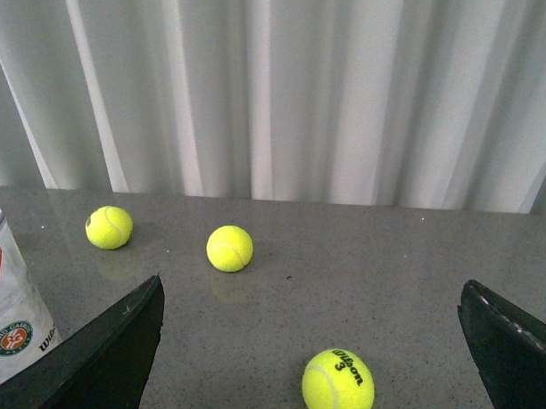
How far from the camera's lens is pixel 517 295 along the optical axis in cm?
49.8

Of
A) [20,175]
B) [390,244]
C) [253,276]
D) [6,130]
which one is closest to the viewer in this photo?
[253,276]

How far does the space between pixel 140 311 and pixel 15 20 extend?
71.8cm

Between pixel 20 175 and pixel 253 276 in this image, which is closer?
pixel 253 276

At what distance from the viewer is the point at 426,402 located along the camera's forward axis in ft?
1.172

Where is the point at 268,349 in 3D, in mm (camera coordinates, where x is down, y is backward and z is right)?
(171, -414, -6)

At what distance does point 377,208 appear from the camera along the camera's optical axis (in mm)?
708

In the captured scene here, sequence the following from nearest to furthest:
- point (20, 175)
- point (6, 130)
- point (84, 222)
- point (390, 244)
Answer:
point (390, 244) → point (84, 222) → point (6, 130) → point (20, 175)

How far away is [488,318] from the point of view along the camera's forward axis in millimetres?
85

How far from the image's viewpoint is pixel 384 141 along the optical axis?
26.12 inches

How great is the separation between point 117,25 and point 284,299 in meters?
0.525

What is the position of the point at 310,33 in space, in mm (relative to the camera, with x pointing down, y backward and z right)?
(-280, -581, 62)

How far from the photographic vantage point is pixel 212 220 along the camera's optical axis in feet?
2.168

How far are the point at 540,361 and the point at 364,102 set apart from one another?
0.604m

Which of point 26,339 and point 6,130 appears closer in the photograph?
point 26,339

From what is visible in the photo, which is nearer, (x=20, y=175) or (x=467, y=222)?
(x=467, y=222)

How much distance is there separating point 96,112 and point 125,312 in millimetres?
672

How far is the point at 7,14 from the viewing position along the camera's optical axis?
57.9 centimetres

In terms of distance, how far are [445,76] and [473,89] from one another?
0.168 feet

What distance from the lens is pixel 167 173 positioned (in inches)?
30.18

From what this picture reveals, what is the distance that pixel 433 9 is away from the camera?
1.845ft

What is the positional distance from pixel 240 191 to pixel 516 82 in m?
0.548

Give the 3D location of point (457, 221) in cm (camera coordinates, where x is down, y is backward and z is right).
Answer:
(3.3, -67.2, 35.3)
